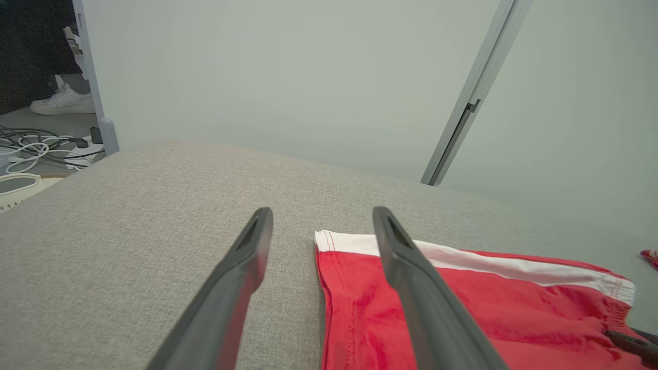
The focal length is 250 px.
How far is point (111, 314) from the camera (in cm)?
17.2
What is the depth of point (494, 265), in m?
0.246
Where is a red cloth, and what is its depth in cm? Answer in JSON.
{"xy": [545, 303], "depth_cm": 22.8}
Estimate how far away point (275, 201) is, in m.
0.313
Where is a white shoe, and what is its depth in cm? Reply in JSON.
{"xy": [67, 102], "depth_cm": 121.0}
